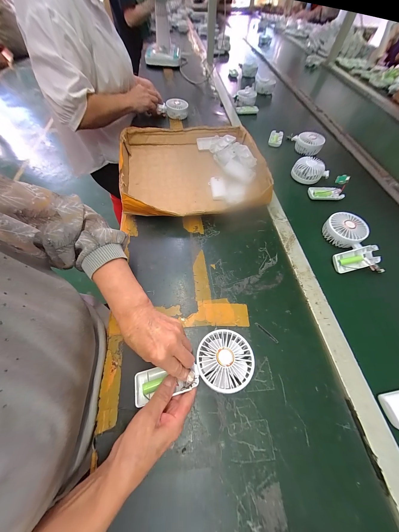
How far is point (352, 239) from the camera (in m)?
0.399
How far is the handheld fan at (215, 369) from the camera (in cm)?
27.7
